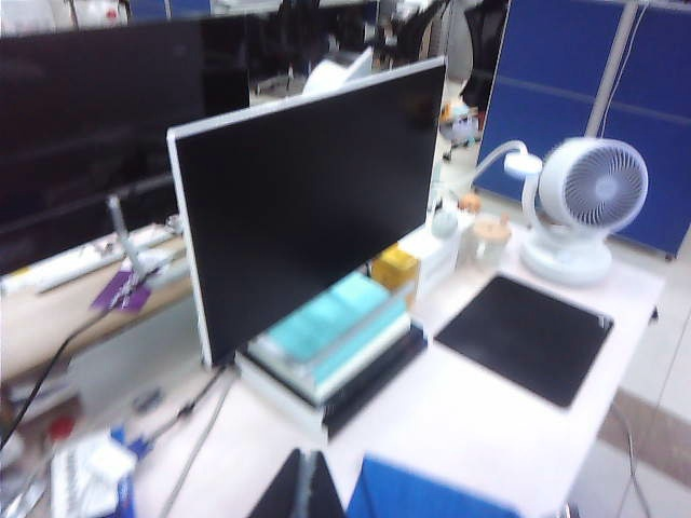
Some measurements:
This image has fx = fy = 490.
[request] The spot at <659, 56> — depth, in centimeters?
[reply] 225.4 centimeters from the camera.
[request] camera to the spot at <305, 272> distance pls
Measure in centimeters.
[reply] That's 72.9 centimeters.
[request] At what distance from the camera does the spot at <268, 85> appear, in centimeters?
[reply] About 406.5 centimeters from the camera.
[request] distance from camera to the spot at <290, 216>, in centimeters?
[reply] Depth: 65.9 centimeters.
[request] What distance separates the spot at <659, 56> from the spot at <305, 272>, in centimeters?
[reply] Around 232.4 centimeters.
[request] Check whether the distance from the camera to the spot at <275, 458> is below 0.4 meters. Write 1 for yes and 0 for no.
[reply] 0
